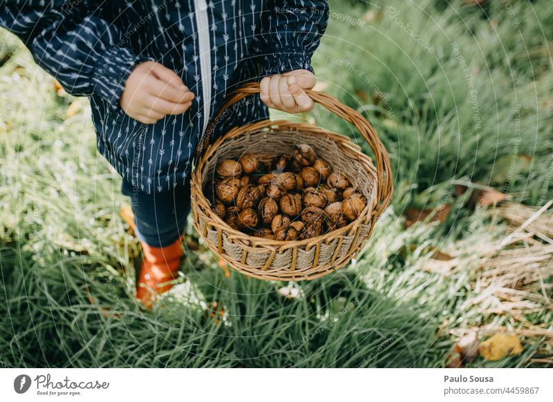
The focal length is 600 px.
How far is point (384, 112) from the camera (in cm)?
119.7
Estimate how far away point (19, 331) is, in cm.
93.9
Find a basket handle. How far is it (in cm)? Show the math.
Position in the image: (337, 111)
Opposite edges: (227, 97), (388, 159)
Apparent size = sqrt((388 - 227)**2 + (159 - 97)**2) = 173 px
Real size ~ 22.5 cm
Depth = focal length * real size / apparent size = 600 * 22.5 / 173 = 78.0 cm
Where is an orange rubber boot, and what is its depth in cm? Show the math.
Position in the image: (157, 271)
Opposite edges: (142, 302), (181, 237)
Apparent size = sqrt((181 - 142)**2 + (302 - 237)**2) = 76 px
Real size ~ 12.7 cm
Depth = focal length * real size / apparent size = 600 * 12.7 / 76 = 100.3 cm
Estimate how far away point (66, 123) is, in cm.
112.2
